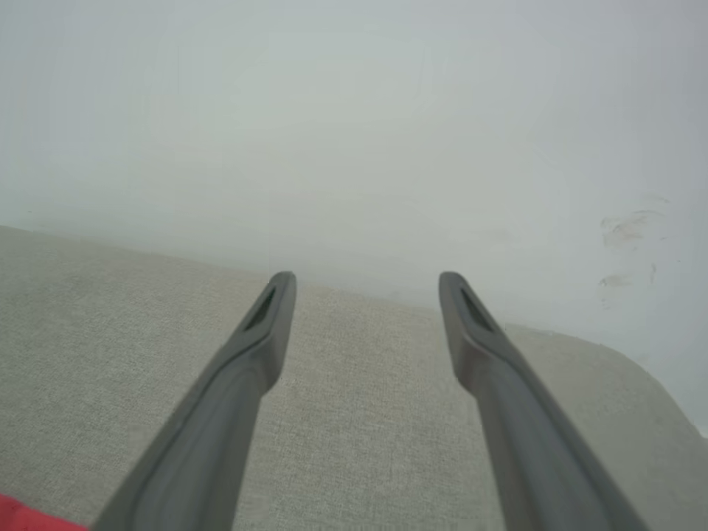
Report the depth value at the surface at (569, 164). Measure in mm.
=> 517 mm or so.
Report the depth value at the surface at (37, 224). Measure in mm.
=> 740 mm or so.
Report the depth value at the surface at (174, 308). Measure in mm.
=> 392 mm or so.
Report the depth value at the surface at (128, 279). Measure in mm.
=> 439 mm or so.
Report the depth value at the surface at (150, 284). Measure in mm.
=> 432 mm or so.
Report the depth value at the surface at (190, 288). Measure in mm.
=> 437 mm or so.
